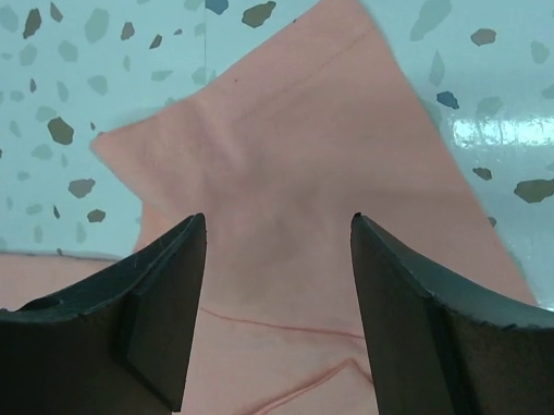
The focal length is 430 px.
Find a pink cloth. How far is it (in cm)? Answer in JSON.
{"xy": [311, 134], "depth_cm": 22.2}
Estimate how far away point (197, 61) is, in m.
0.24
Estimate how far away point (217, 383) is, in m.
0.25
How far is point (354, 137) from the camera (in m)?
0.22
